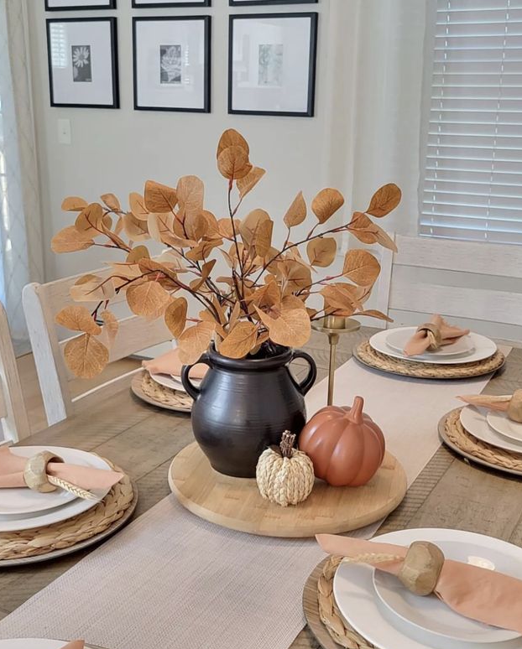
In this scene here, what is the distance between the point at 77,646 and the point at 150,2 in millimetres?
2963

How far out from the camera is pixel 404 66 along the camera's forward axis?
2564 millimetres

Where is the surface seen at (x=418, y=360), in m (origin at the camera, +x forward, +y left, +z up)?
(1.49, -0.32, -0.07)

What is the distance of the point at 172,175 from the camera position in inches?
129

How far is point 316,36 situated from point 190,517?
2.31 meters

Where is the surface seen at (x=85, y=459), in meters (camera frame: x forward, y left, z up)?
(1.03, 0.25, -0.19)

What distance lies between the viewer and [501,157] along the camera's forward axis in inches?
105

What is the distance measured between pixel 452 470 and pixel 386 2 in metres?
2.00

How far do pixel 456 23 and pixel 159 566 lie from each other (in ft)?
7.83

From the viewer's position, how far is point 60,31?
338 cm

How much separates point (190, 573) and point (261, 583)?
82 millimetres

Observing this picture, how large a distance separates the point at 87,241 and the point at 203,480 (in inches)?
14.1

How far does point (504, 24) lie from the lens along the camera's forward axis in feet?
8.29

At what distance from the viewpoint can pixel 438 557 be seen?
2.40ft

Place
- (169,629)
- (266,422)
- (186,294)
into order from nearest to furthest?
(169,629), (266,422), (186,294)

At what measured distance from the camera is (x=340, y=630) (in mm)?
703

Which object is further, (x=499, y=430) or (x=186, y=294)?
(x=186, y=294)

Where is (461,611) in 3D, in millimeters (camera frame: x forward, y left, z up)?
(702, -193, -276)

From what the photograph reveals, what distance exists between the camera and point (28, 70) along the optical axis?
3.51 metres

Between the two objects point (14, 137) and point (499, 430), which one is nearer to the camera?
point (499, 430)

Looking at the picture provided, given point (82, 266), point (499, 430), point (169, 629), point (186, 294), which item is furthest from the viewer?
point (82, 266)

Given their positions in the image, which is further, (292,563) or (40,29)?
(40,29)

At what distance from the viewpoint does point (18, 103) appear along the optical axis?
137 inches
